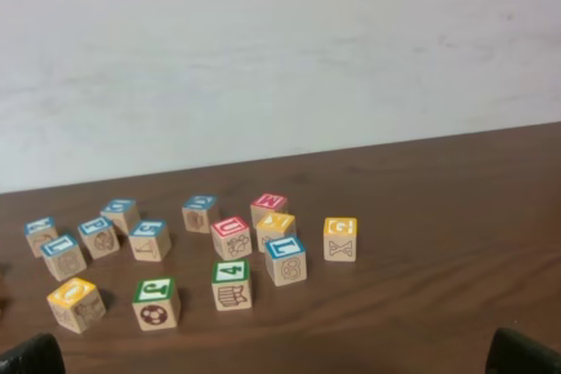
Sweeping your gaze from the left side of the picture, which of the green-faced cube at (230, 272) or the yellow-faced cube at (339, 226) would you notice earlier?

the green-faced cube

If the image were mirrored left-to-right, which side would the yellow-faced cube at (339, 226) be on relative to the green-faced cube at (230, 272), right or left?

left

